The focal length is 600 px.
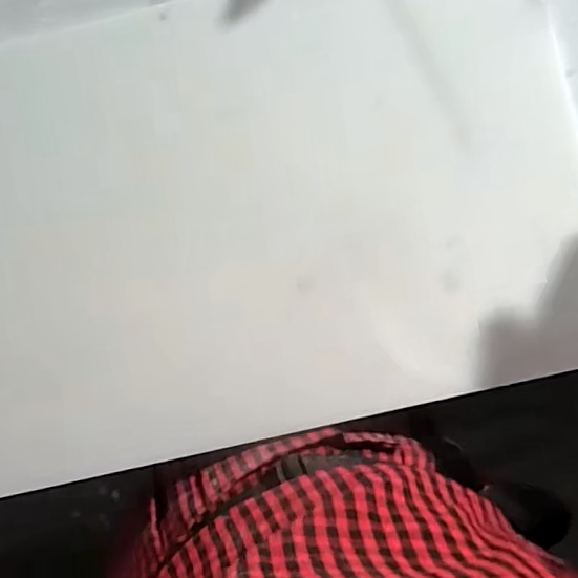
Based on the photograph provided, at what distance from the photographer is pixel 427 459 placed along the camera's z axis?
0.425m

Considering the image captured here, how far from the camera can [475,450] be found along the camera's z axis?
130.3cm

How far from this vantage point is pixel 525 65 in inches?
16.64

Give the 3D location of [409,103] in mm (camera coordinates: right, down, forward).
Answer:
(79, -126, 417)

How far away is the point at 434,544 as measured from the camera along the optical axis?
0.280 meters

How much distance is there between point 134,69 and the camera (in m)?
0.412

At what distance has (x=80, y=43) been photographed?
16.11 inches

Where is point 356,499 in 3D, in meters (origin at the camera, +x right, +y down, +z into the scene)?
(0.032, 0.104, 0.301)

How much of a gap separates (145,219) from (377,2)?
218mm

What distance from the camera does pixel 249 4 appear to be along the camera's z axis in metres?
0.414

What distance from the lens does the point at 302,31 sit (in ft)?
1.357

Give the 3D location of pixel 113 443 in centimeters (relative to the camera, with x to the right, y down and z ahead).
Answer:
(-12.7, 11.0, 41.9)

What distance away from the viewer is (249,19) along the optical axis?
1.356 ft

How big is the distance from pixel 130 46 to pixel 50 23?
5.9 centimetres

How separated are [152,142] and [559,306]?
0.299 meters

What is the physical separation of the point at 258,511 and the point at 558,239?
0.264 metres
